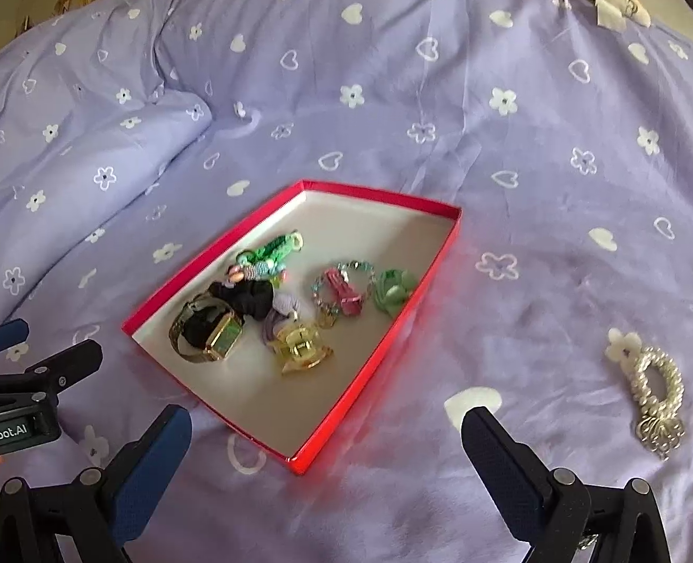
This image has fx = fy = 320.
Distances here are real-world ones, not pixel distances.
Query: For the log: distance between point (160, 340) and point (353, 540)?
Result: roughly 23.2 cm
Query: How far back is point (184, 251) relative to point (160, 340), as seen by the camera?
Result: roughly 10.0 cm
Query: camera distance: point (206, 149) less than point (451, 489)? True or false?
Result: false
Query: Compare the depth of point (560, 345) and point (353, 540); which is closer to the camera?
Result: point (353, 540)
